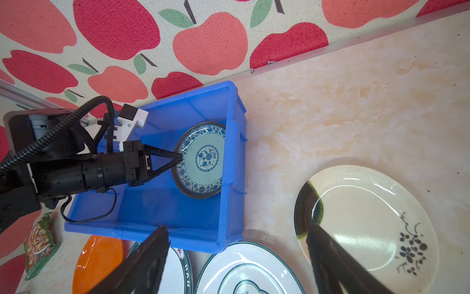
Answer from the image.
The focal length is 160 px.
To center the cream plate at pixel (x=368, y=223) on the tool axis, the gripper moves 17.8 centimetres right and 10.5 centimetres down.
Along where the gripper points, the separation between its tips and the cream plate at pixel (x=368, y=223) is 8.6 centimetres.
